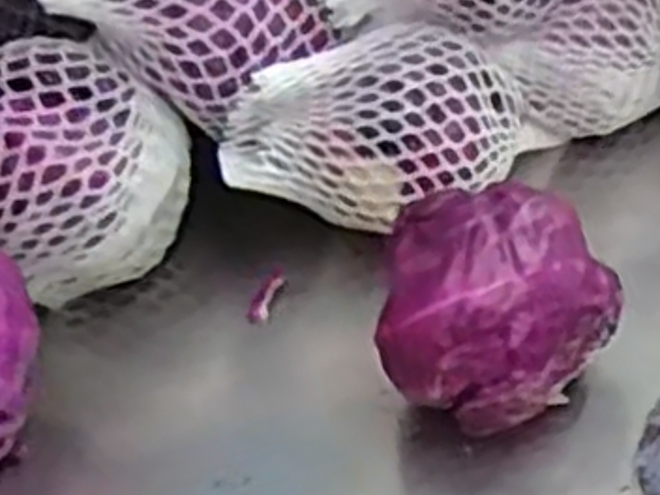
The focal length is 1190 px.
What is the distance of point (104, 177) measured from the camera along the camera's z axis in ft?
2.06

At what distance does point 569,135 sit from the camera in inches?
28.33

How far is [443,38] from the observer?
0.64 meters

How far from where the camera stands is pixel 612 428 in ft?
1.77

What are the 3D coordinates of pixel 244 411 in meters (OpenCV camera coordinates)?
(-0.043, 0.088, 0.661)

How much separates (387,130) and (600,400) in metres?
0.18

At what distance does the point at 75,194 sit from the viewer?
628 millimetres

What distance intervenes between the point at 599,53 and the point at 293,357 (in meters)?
0.24

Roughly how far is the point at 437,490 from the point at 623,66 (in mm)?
278

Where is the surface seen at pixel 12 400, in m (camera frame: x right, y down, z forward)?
(-0.140, 0.070, 0.587)

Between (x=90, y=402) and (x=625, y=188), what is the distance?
12.80 inches

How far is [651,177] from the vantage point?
2.316 ft

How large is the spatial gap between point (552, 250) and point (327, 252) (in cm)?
19.5

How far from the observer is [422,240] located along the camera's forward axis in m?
0.54

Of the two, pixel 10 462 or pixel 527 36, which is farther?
pixel 527 36

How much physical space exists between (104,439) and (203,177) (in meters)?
0.15

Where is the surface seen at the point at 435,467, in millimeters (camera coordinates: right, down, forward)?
(49, 101, 549)

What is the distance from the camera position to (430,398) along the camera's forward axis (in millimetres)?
525

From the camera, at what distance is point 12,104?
0.64 m
